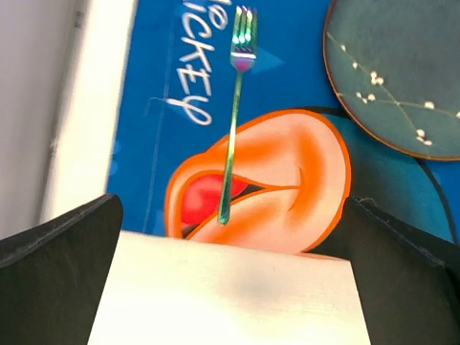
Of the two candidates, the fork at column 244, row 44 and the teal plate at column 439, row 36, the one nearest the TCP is the fork.
